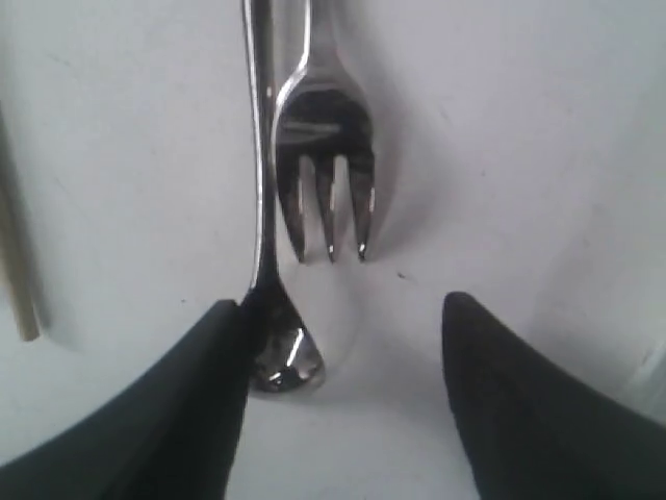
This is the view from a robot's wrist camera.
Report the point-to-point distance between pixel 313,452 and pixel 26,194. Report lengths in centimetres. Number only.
11.2
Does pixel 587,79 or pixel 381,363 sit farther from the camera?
pixel 381,363
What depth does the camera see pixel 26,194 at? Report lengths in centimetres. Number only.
14.4
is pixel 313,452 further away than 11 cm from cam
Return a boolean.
True
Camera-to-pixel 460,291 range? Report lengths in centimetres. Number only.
13.9
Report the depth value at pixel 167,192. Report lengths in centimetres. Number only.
14.0
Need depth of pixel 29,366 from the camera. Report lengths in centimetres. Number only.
15.9
